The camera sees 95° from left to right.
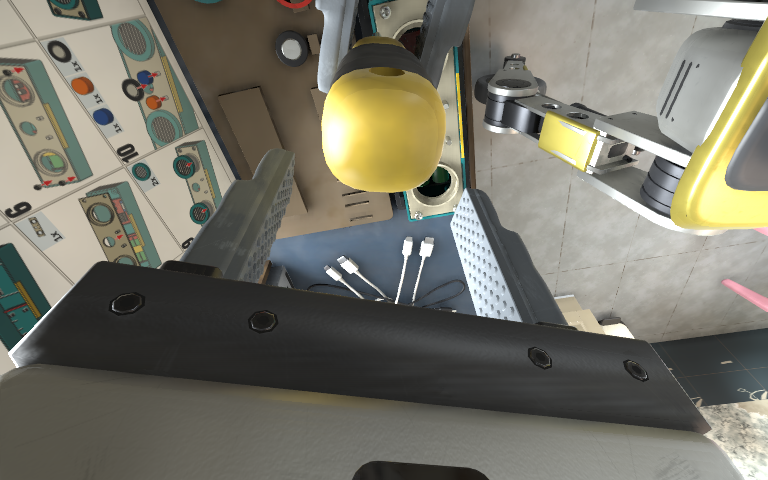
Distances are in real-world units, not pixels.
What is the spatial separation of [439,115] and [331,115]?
0.03 m

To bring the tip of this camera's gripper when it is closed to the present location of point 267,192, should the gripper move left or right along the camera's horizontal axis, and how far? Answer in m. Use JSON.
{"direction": "left", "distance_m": 0.035}

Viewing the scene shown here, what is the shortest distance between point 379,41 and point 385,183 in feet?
0.29

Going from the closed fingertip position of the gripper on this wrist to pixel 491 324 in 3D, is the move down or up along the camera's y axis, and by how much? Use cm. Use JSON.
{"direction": "down", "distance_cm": 3.8}

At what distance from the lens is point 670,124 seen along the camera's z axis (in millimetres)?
416

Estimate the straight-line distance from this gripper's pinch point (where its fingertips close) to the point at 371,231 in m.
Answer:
0.32

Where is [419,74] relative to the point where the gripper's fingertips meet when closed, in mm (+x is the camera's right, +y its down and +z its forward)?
(12, -21, -60)

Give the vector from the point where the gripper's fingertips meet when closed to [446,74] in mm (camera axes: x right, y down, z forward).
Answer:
(57, -122, 155)

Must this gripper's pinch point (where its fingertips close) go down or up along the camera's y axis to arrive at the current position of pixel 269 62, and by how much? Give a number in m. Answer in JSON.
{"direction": "up", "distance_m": 0.150}

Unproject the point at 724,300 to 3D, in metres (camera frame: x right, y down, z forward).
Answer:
(1.778, 0.316, 1.847)

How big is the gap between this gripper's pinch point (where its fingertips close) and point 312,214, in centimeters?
30.9

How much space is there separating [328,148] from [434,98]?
2.8 cm

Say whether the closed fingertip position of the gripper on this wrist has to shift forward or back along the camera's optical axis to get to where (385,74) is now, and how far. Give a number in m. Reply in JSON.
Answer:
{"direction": "back", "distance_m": 0.060}

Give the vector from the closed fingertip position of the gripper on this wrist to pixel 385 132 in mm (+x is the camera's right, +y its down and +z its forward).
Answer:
(3, -4, -69)

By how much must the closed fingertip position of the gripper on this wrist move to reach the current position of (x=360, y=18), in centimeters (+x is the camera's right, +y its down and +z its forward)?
(-1.9, -17.8, 16.8)

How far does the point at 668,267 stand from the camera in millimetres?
1696

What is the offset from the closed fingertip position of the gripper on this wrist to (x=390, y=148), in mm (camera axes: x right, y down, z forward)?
(4, -1, -67)

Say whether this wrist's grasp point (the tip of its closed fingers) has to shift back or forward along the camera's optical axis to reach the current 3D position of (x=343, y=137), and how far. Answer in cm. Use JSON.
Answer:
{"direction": "back", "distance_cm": 6.7}

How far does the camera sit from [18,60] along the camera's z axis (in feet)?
0.82

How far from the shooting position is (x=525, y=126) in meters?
0.69
